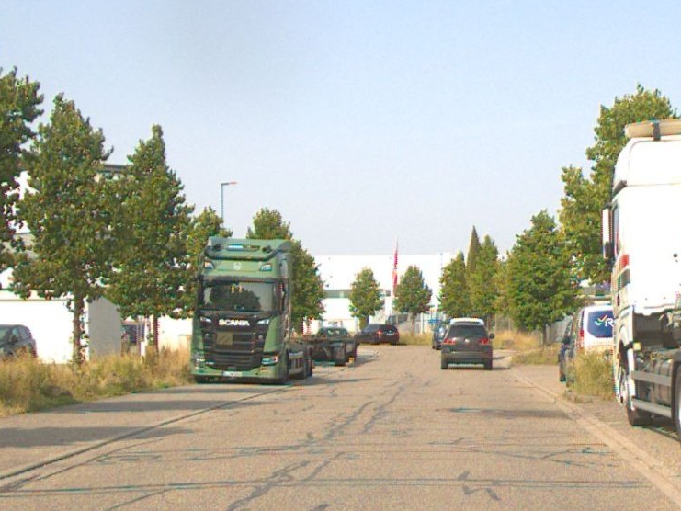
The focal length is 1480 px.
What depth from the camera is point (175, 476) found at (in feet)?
47.7

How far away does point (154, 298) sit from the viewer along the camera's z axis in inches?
1567

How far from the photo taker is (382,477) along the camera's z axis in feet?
45.2

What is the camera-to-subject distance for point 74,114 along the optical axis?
105 ft

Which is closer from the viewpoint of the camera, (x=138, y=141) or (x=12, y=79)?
(x=12, y=79)

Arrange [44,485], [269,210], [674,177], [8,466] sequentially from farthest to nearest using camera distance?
[269,210]
[674,177]
[8,466]
[44,485]

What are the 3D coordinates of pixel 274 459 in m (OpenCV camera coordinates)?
(-0.70, 2.08, 15.98)

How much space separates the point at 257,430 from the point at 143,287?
1867 cm

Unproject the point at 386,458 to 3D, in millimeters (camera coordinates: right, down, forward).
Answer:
(486, 2060, 15812)

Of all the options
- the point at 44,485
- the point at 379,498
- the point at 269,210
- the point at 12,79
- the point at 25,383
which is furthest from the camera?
the point at 269,210

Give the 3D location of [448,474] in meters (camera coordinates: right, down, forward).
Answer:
(1.03, 1.98, 13.94)

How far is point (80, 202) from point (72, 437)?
12685 millimetres

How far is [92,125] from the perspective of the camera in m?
32.1

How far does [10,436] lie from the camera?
20147 millimetres

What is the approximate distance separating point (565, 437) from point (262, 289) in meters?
22.6

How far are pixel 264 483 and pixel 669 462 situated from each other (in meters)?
4.18

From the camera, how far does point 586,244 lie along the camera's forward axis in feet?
90.8

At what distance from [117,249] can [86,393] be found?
3.15 metres

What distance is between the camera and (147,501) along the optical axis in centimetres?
1257

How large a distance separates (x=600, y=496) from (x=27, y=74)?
48.3ft

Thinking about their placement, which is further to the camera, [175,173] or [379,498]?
[175,173]

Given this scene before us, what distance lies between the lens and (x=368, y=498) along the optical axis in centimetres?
1214

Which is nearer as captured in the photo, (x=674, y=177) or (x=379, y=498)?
(x=379, y=498)
